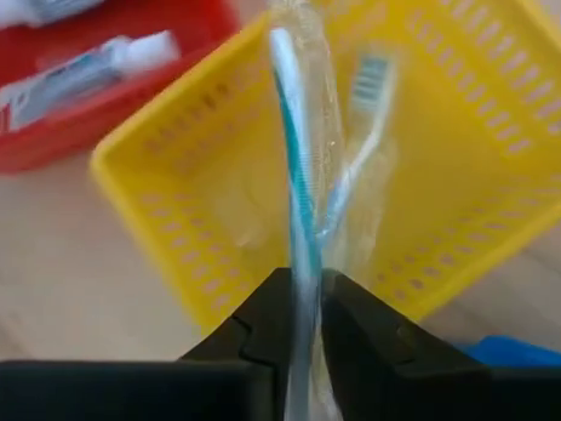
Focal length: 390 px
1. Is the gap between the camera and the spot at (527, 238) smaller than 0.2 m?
Yep.
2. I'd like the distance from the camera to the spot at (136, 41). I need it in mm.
181 mm.
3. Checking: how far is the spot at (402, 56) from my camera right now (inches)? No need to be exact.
7 in.
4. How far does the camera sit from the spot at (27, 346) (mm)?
200 mm.
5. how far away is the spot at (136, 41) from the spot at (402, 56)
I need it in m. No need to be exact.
0.12 m.
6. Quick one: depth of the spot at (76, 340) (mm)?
198 mm.
